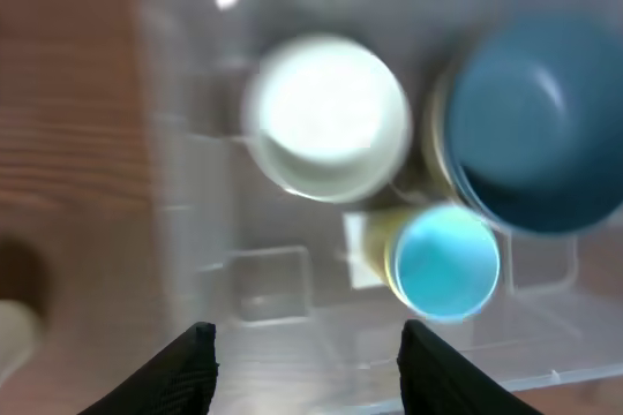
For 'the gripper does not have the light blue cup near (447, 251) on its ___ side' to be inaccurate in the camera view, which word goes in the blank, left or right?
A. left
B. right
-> B
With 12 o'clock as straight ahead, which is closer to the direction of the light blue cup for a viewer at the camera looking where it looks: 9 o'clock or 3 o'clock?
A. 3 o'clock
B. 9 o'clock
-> A
